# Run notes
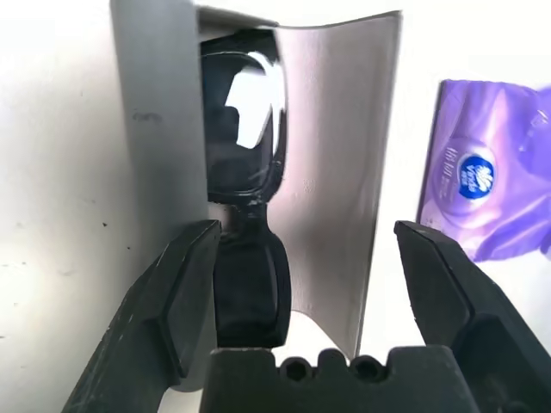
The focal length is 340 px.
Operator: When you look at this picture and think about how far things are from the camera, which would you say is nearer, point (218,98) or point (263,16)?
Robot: point (218,98)
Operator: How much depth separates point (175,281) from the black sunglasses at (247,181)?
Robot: 41 mm
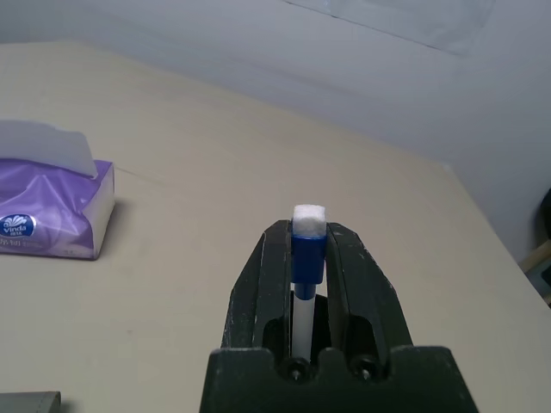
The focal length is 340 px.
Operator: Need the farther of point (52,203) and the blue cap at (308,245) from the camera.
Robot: point (52,203)
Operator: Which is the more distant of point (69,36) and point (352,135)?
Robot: point (69,36)
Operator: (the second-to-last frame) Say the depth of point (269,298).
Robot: 147 mm
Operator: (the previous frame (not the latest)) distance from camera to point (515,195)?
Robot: 204 mm
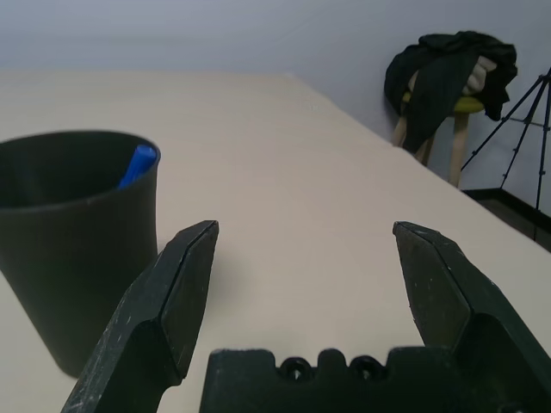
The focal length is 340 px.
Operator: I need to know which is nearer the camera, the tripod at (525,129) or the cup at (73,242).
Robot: the cup
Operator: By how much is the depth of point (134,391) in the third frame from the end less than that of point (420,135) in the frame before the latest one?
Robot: 1335 mm
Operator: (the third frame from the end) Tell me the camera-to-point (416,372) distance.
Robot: 58 mm
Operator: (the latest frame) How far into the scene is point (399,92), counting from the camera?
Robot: 1418 mm
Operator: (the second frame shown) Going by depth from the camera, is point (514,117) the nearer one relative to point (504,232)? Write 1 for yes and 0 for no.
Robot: 1
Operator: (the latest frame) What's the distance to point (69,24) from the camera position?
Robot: 1175 mm
